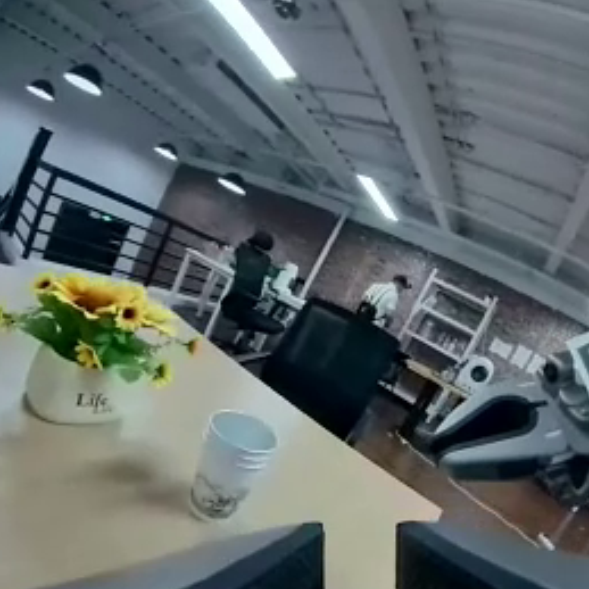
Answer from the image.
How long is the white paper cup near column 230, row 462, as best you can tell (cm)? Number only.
11.5
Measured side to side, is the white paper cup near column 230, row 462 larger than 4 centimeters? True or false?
True
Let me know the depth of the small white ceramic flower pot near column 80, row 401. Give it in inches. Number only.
13.0
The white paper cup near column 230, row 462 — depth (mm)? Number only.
304
